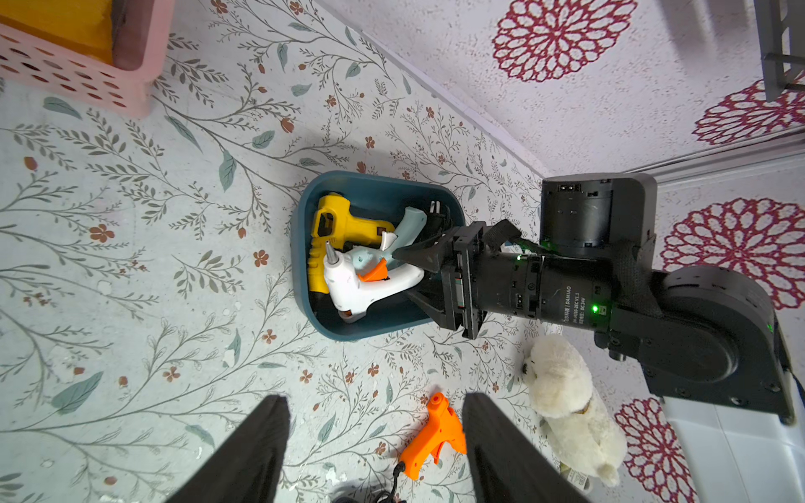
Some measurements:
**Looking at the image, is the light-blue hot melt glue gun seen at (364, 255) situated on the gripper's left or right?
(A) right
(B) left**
(B) left

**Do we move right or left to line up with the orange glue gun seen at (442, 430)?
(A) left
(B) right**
(B) right

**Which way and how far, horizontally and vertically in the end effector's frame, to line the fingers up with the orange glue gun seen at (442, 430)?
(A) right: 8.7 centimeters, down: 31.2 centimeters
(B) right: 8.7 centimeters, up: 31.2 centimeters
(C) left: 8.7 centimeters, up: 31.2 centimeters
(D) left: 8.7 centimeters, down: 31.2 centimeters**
(A) right: 8.7 centimeters, down: 31.2 centimeters

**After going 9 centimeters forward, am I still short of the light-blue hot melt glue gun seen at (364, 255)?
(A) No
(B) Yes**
(B) Yes

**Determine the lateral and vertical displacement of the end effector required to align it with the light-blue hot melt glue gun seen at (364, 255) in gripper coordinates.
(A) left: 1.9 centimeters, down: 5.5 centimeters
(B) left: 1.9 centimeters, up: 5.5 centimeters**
(A) left: 1.9 centimeters, down: 5.5 centimeters

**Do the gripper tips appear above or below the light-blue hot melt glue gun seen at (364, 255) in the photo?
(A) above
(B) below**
(B) below

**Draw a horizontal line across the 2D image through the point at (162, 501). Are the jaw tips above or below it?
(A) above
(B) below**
(A) above

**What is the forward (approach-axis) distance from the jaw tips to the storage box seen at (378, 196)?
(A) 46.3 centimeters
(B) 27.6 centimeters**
(B) 27.6 centimeters

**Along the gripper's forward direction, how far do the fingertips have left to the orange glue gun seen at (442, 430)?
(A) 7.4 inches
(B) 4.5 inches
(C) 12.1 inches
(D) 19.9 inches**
(A) 7.4 inches

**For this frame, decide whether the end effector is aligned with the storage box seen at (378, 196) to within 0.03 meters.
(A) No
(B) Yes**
(B) Yes

